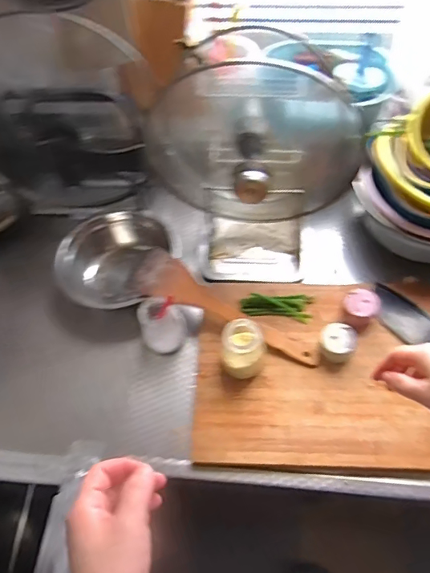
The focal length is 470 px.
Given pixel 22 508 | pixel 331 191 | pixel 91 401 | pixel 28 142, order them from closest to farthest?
pixel 22 508
pixel 91 401
pixel 331 191
pixel 28 142

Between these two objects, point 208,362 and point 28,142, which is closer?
point 208,362

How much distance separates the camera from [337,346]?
2.228ft

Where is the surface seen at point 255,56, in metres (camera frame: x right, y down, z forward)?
(0.069, -0.386, 0.850)

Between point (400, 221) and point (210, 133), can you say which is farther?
point (210, 133)

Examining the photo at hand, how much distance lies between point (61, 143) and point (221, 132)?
25.6cm

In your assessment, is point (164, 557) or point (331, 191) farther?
point (164, 557)

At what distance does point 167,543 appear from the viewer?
1269 mm

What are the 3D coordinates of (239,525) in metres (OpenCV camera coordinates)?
(0.070, 0.685, 1.296)

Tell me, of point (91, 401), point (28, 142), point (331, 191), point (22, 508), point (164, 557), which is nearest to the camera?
point (22, 508)

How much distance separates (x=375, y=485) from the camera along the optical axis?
623 mm

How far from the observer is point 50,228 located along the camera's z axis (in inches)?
38.18

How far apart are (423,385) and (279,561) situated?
1.063 m

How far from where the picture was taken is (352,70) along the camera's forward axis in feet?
2.790

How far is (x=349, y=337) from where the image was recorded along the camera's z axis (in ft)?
2.237

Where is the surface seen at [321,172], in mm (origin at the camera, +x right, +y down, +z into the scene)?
(173, -182, 791)

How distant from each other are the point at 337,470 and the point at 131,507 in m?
0.388

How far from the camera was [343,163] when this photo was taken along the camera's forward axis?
76.9 centimetres

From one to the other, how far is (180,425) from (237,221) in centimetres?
36.6

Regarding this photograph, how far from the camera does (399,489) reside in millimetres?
622

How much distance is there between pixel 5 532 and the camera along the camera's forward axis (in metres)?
0.617

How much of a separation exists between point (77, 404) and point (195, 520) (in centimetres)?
75.9

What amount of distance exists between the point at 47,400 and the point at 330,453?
447 mm
